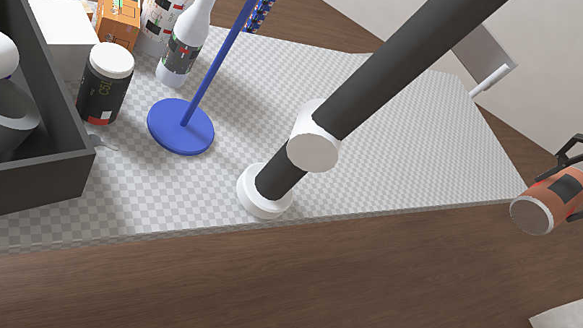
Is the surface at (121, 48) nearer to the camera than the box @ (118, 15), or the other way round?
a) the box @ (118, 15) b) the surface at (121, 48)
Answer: b)
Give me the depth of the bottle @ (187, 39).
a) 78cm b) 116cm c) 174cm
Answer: a)
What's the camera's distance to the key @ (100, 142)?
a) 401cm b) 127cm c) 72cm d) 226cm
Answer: c)
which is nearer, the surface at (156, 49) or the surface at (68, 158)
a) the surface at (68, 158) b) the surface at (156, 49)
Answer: a)
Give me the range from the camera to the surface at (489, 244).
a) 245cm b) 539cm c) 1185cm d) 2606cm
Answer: a)
